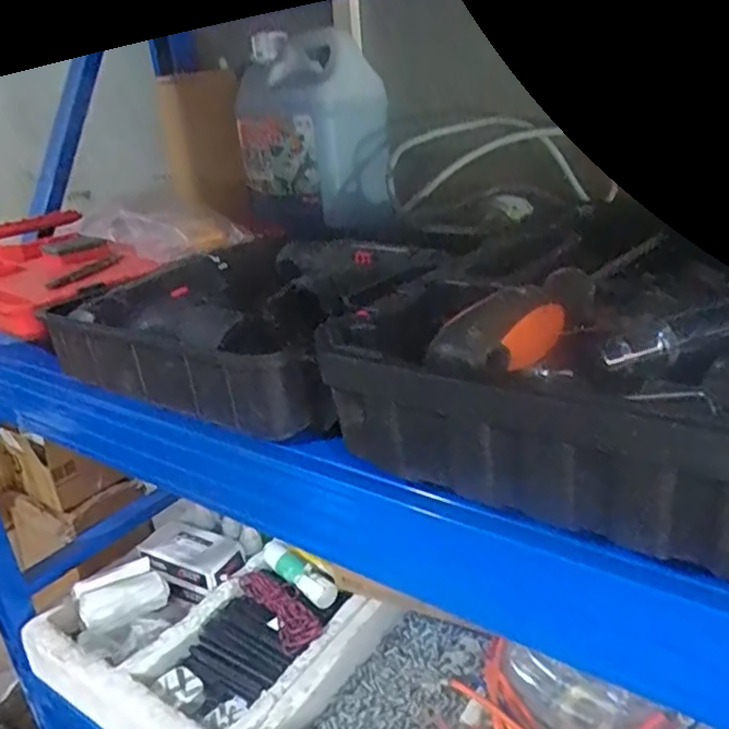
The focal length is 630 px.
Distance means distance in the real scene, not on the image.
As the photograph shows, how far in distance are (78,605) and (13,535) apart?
2.130 feet

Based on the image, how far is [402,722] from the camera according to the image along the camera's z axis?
0.608 meters

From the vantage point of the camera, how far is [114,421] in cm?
41.1

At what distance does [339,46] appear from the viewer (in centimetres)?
56.5

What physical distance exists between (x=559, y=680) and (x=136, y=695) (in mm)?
393

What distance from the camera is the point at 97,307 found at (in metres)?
0.419

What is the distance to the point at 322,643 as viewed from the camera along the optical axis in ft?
2.146

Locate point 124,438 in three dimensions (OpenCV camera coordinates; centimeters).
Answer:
(-15.3, 4.7, 40.6)

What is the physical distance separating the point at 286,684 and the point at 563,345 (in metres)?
0.476

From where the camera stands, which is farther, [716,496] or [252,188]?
[252,188]

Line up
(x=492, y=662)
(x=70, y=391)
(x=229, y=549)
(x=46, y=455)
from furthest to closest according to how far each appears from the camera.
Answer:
(x=46, y=455)
(x=229, y=549)
(x=492, y=662)
(x=70, y=391)

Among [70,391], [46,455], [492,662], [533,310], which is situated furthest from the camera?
[46,455]

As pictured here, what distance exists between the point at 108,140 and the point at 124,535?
539mm

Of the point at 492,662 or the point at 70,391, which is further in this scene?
the point at 492,662

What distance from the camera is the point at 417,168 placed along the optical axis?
0.581 m

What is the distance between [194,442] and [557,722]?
428 millimetres

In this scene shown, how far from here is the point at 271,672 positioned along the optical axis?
65.2 centimetres

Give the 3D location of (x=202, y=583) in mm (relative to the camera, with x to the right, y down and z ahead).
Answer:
(-191, 257, 746)

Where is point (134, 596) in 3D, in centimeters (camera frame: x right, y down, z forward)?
(-26.6, 26.9, 73.6)

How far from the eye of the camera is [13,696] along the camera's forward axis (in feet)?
4.391

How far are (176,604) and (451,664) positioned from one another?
1.107ft

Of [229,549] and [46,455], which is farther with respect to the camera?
[46,455]

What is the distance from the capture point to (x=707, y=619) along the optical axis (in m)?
0.225
